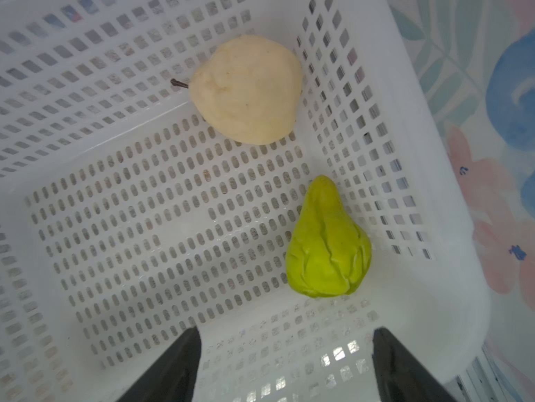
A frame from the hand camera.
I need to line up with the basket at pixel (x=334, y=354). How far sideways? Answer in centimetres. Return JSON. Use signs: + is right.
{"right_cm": 3.0}
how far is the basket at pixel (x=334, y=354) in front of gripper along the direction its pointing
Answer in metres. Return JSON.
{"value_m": 0.038}
